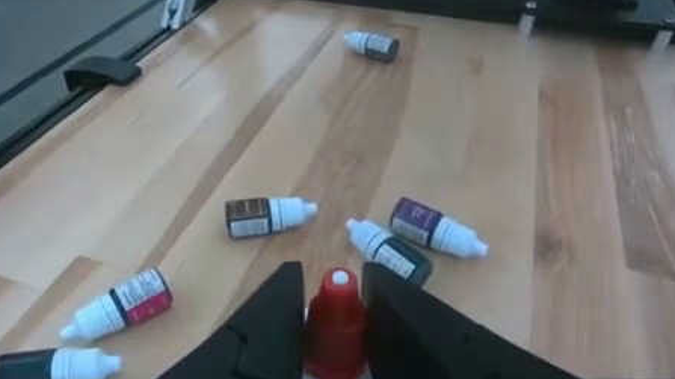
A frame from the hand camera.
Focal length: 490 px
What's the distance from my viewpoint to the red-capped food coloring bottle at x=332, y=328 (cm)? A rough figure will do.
Maybe 9 cm.

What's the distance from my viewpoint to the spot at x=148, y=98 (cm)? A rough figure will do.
Maybe 36 cm.

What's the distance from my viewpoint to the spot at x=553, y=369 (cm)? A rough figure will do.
Maybe 6 cm.

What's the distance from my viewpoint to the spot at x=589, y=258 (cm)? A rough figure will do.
Maybe 26 cm.

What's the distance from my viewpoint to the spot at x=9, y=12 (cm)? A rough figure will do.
Maybe 251 cm.

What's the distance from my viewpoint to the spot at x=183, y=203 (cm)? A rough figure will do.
Maybe 28 cm.

